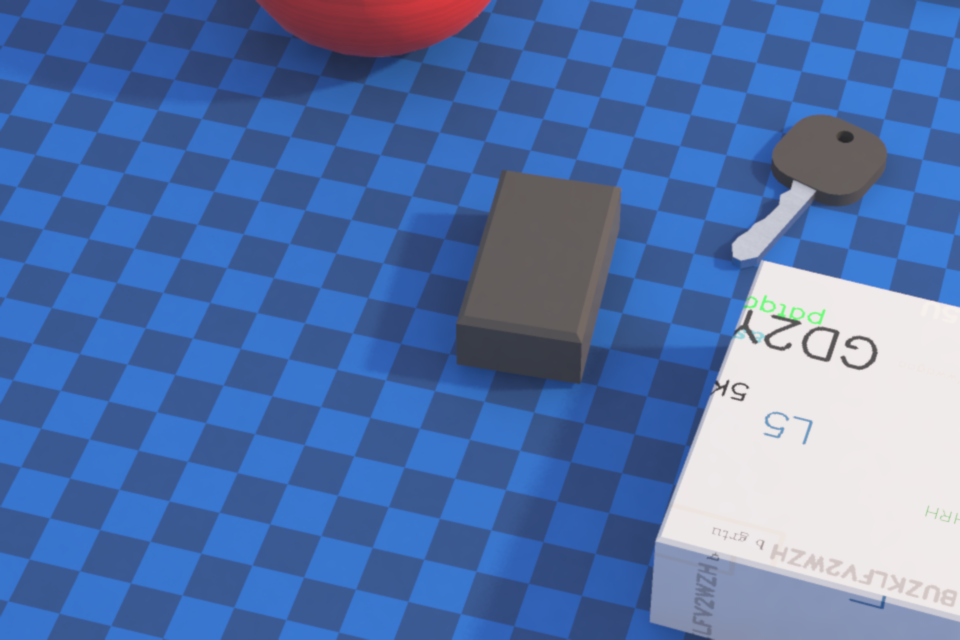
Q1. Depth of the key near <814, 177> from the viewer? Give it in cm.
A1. 60.5

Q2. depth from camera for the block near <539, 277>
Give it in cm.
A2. 56.8

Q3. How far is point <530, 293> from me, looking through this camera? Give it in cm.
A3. 56.5

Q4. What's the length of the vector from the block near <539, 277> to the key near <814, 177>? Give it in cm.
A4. 7.5

